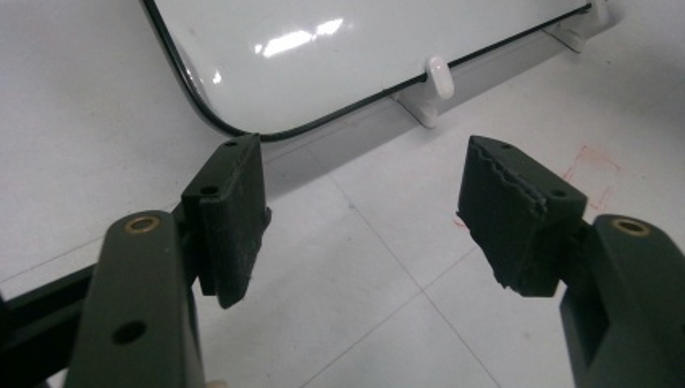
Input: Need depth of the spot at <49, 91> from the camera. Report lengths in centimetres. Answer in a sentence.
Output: The range from the camera to the spot at <49, 91> is 17.6 cm.
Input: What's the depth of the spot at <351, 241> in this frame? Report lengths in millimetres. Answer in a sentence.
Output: Seen from the camera, the spot at <351, 241> lies at a depth of 159 mm.
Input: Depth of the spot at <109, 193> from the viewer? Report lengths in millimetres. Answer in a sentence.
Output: Seen from the camera, the spot at <109, 193> lies at a depth of 153 mm.
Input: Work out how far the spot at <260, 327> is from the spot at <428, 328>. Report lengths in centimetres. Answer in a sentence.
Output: The distance from the spot at <260, 327> to the spot at <428, 328> is 6.7 cm.
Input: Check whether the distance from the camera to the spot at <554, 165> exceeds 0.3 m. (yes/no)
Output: no
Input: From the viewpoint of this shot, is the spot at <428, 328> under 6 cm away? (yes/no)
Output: no
